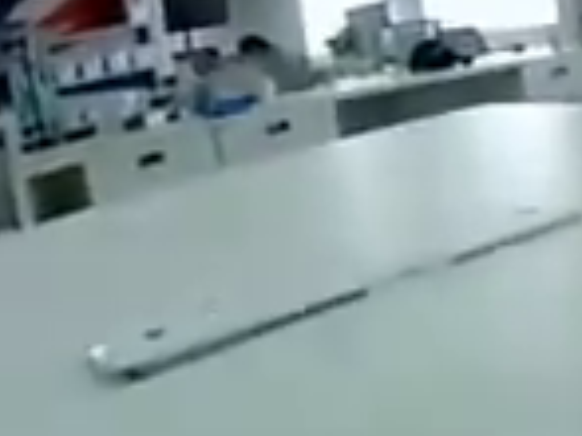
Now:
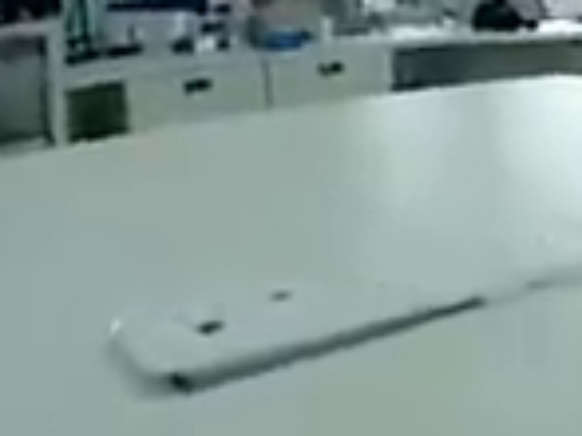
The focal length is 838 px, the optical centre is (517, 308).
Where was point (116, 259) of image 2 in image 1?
[95, 299]
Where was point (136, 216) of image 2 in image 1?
[108, 266]
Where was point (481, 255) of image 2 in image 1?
[386, 255]
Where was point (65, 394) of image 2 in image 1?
[65, 390]
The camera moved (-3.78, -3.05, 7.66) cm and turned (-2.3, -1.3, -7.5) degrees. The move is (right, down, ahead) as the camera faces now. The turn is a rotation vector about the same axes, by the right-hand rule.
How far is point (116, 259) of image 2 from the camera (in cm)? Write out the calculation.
In image 1: (95, 299)
Lens distortion: too large to triangulate
Depth ≈ 36.6 cm
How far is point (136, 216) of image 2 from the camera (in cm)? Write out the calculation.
In image 1: (108, 266)
Lens distortion: too large to triangulate
Depth ≈ 43.9 cm
